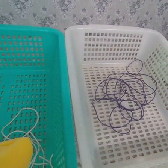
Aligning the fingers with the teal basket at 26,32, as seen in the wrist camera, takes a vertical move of 5 cm up.
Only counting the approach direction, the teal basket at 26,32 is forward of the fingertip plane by 27 cm.
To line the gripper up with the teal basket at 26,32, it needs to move 17 cm left.
